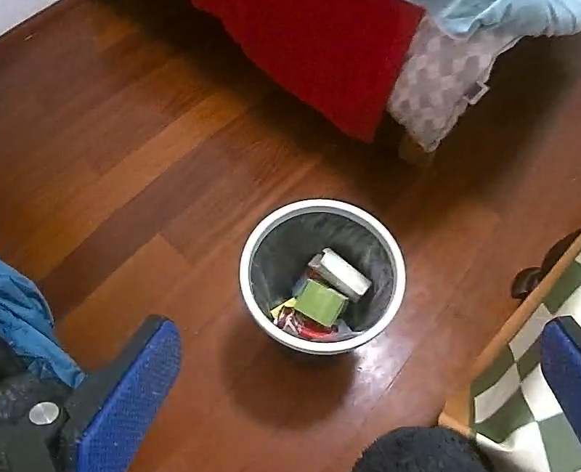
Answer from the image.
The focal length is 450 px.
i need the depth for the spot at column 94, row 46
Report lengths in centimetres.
135.8 centimetres.
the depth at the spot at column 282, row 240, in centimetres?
75.0 centimetres.
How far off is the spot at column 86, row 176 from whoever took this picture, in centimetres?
108.2 centimetres.
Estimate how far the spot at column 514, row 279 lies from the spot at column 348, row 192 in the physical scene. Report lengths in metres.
0.456 metres.
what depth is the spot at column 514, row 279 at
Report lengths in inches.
37.7 inches.
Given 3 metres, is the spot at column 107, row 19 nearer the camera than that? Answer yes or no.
Yes.
